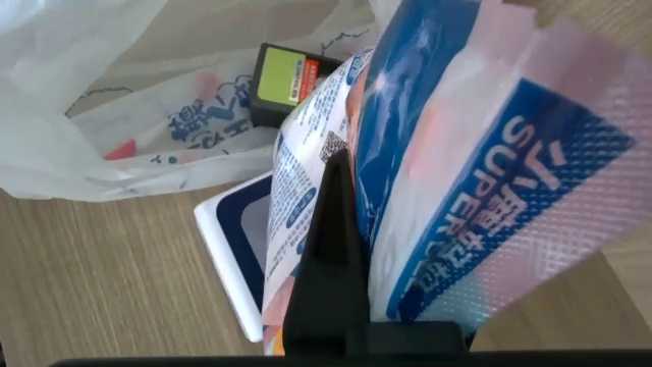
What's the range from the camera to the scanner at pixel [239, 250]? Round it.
I'd estimate 8 inches.

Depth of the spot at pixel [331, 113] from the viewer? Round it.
It's about 5 inches away.

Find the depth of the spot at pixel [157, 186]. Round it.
I'd estimate 9 inches.

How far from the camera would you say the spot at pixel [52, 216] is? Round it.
9 inches, roughly.

